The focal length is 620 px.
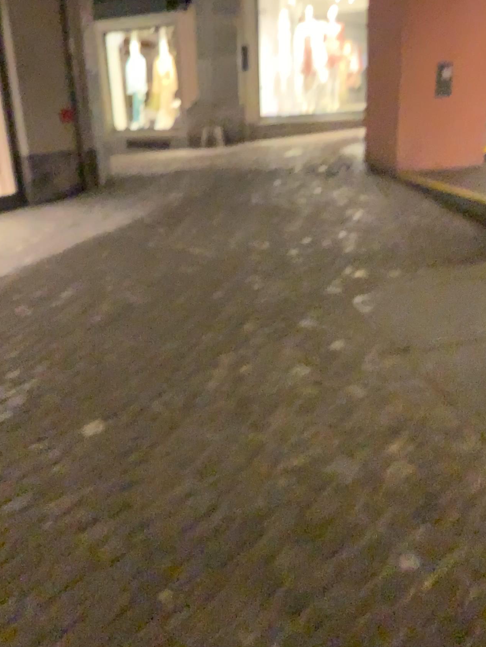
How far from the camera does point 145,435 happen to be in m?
2.38

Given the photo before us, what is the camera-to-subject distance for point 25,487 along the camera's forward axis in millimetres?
2159

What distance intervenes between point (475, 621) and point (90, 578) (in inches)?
39.3

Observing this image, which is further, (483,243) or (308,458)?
(483,243)

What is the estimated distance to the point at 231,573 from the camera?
5.56 ft

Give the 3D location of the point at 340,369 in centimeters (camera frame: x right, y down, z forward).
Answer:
(43, 20, 272)

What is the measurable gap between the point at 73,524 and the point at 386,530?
0.95 metres

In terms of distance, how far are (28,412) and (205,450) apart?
0.89 meters

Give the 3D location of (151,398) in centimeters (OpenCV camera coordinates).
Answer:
(-39, 32, 266)

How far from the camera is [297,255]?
427 centimetres

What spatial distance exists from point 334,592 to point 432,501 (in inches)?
18.5

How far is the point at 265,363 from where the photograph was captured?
112 inches

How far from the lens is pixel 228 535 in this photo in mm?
1831

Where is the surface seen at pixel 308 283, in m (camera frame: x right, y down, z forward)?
(0.40, -0.24, 3.74)

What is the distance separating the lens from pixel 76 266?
465cm

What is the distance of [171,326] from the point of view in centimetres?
337

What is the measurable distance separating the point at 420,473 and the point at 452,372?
2.30 ft

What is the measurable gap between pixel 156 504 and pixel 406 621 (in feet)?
2.77

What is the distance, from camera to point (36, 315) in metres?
3.79

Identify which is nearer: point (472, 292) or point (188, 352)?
point (188, 352)

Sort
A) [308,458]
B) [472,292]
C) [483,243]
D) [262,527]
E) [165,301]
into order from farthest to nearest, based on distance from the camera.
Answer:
1. [483,243]
2. [165,301]
3. [472,292]
4. [308,458]
5. [262,527]

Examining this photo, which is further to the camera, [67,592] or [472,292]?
[472,292]

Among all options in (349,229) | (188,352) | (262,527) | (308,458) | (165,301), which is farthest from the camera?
(349,229)
